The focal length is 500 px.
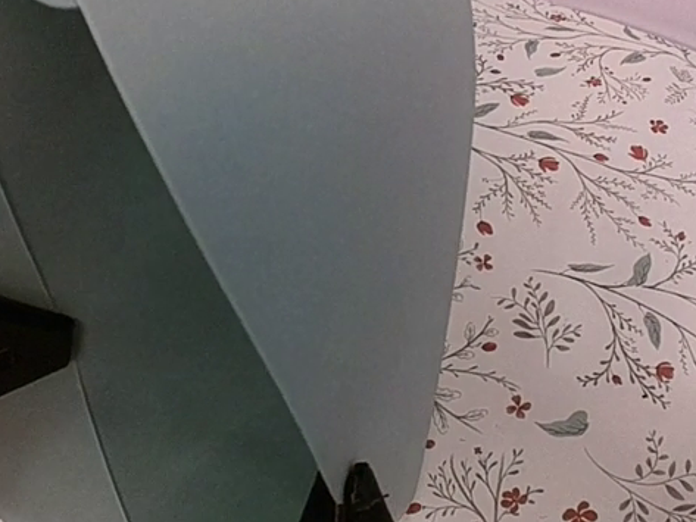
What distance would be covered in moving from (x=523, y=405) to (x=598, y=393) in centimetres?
4.2

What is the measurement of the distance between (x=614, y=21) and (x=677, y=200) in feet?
0.81

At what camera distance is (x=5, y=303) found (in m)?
0.10

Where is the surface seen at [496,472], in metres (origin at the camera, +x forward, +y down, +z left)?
(0.231, 0.108, -0.075)

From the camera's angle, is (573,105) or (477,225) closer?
(477,225)

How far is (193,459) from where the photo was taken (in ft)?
0.49

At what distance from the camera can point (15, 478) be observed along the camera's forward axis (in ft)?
0.38

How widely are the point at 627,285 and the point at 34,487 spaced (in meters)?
0.31

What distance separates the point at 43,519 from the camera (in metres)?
0.12

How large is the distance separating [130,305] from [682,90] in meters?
0.44

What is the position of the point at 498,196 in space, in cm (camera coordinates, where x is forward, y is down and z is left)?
(32.6, -4.3, -10.1)

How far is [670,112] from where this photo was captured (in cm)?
33.9

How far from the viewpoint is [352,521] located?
0.08 m

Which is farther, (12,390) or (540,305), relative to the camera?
(540,305)

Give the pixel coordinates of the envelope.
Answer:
(236, 172)

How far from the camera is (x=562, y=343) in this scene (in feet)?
0.86

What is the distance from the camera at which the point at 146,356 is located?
0.428 ft

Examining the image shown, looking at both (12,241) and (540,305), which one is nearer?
(12,241)
